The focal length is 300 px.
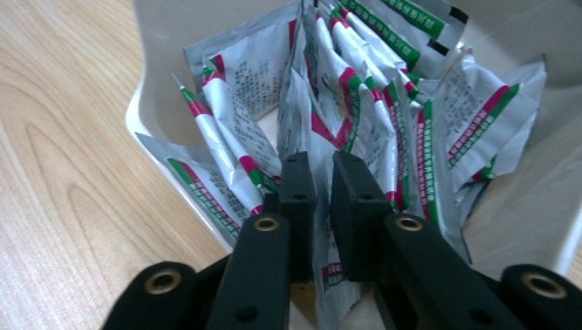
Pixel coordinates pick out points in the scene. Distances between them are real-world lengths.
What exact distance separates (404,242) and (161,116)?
0.367 feet

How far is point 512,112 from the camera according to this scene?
0.102 meters

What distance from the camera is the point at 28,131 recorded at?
0.556 ft

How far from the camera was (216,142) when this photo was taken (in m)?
0.110

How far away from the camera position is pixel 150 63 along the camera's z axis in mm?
117

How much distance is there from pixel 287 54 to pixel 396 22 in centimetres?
5.7

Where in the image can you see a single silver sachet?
(323, 274)

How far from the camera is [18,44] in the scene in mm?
199

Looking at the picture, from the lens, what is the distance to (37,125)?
0.565 ft

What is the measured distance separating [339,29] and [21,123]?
187 mm

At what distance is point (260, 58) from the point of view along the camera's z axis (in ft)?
0.505

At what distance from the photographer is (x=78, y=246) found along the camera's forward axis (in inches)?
5.70

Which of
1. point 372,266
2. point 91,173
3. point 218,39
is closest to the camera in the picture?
point 372,266

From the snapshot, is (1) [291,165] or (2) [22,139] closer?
(1) [291,165]

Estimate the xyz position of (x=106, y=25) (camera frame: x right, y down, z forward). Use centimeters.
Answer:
(-13.8, -10.4, 22.2)

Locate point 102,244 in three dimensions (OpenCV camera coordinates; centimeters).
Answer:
(-9.4, 3.9, 14.7)

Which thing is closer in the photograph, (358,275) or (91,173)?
(358,275)

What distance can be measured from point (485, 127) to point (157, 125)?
129mm
